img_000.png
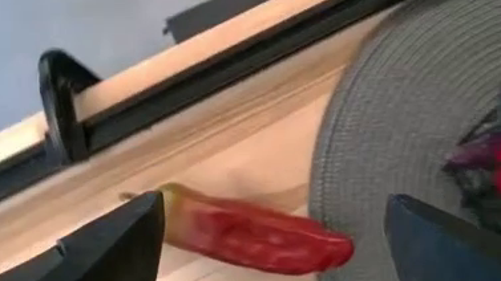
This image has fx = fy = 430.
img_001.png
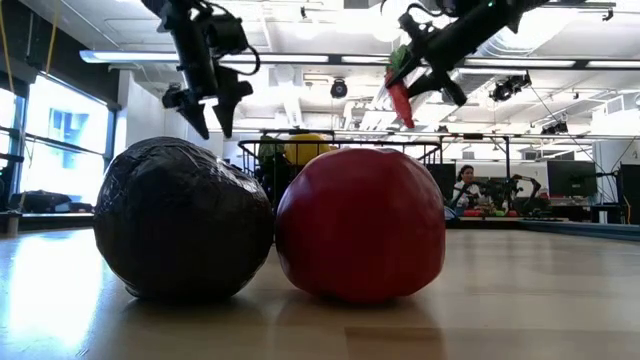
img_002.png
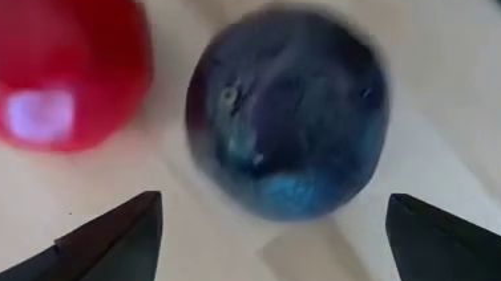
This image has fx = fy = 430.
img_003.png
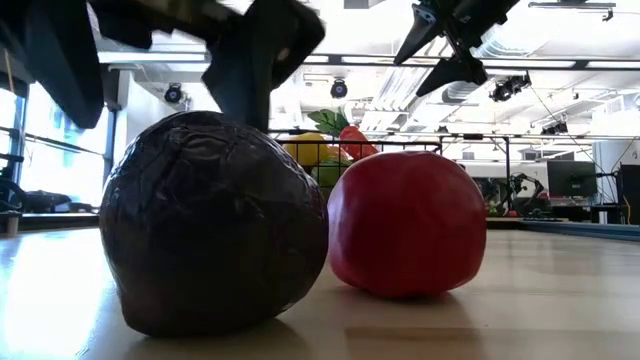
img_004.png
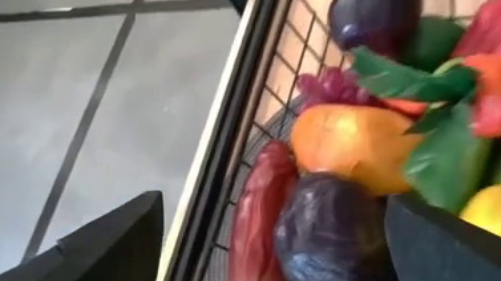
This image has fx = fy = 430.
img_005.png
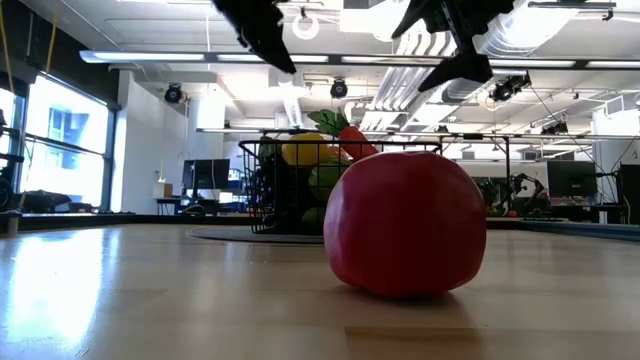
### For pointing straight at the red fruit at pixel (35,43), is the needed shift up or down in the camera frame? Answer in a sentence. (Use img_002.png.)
Move the hand up.

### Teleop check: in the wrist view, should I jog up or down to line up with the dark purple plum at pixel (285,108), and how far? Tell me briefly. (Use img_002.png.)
Around 25 millimetres up, I think.

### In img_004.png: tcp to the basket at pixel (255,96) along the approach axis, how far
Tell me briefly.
325 millimetres ahead.

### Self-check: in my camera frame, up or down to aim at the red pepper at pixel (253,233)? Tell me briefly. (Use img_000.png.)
Looks like down.

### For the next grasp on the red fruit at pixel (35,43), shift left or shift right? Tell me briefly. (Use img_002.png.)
Easy: left.

